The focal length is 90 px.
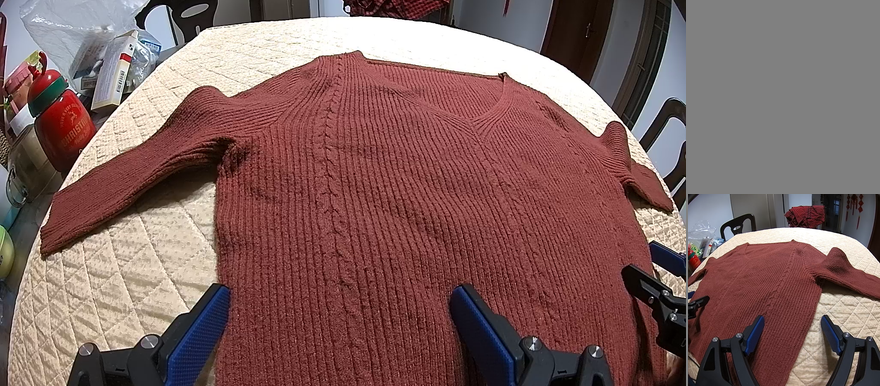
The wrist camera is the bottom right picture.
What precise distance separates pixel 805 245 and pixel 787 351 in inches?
10.13

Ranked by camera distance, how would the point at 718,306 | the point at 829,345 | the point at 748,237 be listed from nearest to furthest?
the point at 829,345, the point at 718,306, the point at 748,237

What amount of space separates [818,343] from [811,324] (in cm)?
2.7

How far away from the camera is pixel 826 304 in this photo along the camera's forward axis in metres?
0.119

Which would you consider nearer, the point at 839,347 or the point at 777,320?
the point at 839,347

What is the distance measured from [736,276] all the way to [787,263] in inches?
4.62

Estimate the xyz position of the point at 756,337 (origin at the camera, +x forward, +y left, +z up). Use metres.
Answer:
(0.083, 0.030, -0.051)

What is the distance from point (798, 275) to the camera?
14.9cm

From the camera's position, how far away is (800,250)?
20.5 cm

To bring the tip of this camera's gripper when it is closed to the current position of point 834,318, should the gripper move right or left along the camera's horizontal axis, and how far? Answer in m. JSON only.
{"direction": "right", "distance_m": 0.056}

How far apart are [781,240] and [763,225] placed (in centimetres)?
86.0

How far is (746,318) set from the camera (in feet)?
0.372

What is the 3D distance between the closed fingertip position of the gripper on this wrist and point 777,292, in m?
0.042

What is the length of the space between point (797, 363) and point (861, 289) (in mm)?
157

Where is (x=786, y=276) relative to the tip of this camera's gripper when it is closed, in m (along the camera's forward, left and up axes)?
(0.028, 0.008, 0.063)

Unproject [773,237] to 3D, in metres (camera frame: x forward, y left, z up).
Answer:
(0.344, 0.050, 0.231)

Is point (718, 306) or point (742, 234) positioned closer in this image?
point (718, 306)

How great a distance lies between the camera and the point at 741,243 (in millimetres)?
367

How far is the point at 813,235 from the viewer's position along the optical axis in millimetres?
329

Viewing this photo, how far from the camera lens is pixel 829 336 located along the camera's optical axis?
0.075 m

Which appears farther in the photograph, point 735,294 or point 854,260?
point 854,260

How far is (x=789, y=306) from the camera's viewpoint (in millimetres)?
118

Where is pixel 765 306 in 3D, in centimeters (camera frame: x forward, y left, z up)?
(12.4, 2.6, -2.3)

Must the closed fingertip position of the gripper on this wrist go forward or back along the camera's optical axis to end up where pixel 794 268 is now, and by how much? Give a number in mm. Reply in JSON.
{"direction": "forward", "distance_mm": 38}

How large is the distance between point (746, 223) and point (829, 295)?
94.4cm

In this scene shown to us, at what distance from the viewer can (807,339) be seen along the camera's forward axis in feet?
0.306

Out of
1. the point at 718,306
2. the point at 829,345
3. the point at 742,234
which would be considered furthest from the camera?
the point at 742,234
